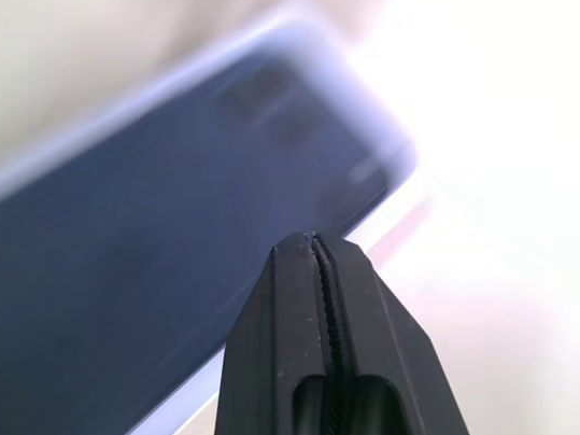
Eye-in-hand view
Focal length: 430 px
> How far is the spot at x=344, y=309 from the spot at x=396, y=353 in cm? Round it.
1 cm.
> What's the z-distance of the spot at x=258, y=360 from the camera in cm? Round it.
6 cm.
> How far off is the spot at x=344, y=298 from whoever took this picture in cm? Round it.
7 cm.
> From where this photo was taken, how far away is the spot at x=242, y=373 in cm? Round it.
6 cm.
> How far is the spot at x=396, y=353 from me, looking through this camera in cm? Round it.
6 cm.
